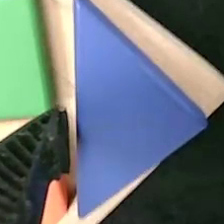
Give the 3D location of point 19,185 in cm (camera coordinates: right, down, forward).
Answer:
(-2.0, 1.6, 10.2)

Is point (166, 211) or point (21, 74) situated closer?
point (21, 74)

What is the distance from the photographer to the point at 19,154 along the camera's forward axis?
112 mm

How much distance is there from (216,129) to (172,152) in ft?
0.05

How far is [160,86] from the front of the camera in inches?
4.92

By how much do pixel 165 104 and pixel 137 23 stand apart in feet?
0.08

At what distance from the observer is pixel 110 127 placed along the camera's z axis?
0.13m

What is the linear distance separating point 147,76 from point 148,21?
15 mm

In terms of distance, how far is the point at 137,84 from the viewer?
125 millimetres

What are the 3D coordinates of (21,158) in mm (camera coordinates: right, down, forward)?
(-22, 11, 111)

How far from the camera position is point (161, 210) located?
15.8cm

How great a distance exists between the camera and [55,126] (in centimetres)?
12.2

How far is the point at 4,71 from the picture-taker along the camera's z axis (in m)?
0.13

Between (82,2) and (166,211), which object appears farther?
(166,211)

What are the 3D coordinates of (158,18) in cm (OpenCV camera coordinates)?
(1.3, -2.6, 12.6)

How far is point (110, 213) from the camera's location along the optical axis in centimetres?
15.8

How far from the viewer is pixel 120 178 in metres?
0.14

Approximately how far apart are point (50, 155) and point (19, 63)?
0.093ft

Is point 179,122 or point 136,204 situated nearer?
point 179,122

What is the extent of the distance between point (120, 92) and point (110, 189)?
32 millimetres

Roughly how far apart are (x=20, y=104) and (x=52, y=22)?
2.6 centimetres
